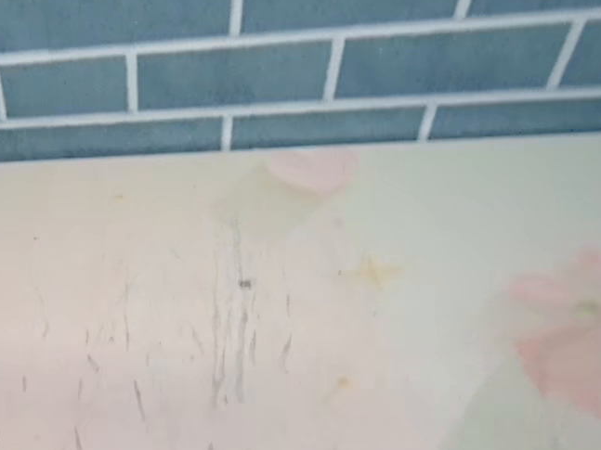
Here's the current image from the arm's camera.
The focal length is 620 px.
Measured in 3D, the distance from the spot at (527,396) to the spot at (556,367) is 22 mm.
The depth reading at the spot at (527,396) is 299 mm.
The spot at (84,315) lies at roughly 305 mm from the camera.
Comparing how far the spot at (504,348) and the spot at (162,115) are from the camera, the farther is the spot at (162,115).
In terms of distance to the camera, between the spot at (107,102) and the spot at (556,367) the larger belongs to the spot at (107,102).
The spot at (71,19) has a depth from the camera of 415 mm.
